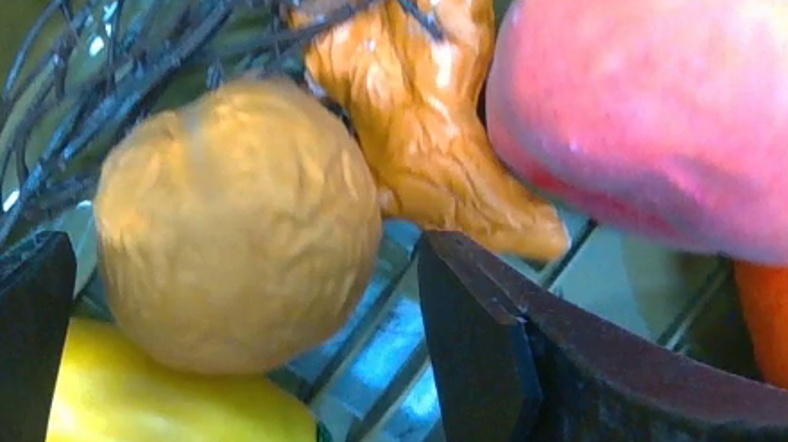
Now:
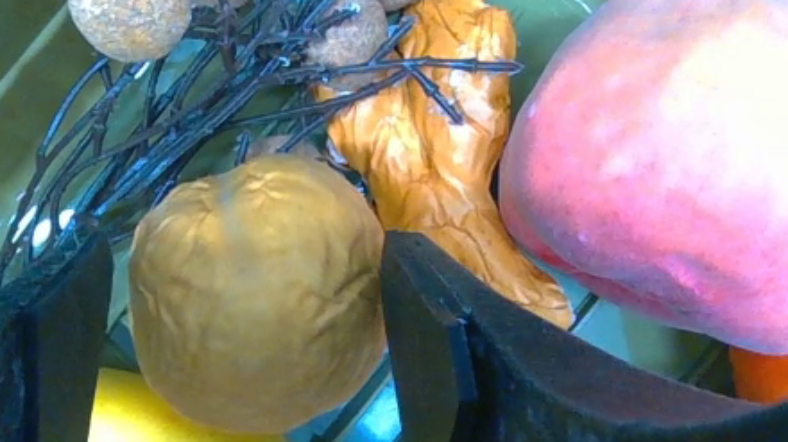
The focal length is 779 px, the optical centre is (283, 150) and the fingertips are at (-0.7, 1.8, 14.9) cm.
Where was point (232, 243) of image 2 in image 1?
[198, 169]
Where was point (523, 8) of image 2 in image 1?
out of view
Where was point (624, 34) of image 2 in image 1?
out of view
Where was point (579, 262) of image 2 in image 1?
[571, 175]
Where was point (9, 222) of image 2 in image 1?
out of view
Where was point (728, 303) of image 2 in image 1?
[732, 208]
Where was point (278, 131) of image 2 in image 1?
[253, 64]
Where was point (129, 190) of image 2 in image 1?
[97, 130]
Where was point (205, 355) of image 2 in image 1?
[174, 289]
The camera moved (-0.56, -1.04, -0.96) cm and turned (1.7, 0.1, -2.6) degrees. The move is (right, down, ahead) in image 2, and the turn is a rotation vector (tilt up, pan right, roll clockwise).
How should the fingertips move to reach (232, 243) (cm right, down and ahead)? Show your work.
Match in image 1: (198, 169)
Lens distortion: small
Corrected for the turn = (198, 169) rotated by (-1.7, -0.1, 2.6) degrees = (195, 188)
Disparity in y = 188 − 243 = -55 px
Pixels from centre = 188 − 150 = 38 px
Depth = (focal length × move down − pixels from centre × move ahead) / disparity = (779 × (-1.04) − 38 × (-0.96)) / (-55) = (-810.16 − (-36.48)) / (-55) = -773.68 / (-55) = 14.1 cm
Right of the camera = (x − centre x) × depth / focal length = (232 − 283) × 14.1 / 779 = -0.9 cm
Down from the camera = (y − centre y) × depth / focal length = (243 − 150) × 14.1 / 779 = 1.7 cm
Offset = (right, down, depth) − fingertips = (-0.9, 1.7, 14.1) − (-0.7, 1.8, 14.9) = (-0.2, -0.1, -0.8) cm
Would the fingertips close on that exact spot? yes
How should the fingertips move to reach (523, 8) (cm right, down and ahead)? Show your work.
Match in image 1: out of view, so can't triangulate
Depth by eye ≈ 20.3 cm
Right of the camera = (x − centre x) × depth / focal length = (523 − 283) × 20.3 / 779 = 6.3 cm
Down from the camera = (y − centre y) × depth / focal length = (8 − 150) × 20.3 / 779 = -3.7 cm
Offset = (right, down, depth) − fingertips = (6.3, -3.7, 20.3) − (-0.7, 1.8, 14.9) = (7.0, -5.5, 5.4) cm
Would the fingertips close on that exact spot? no
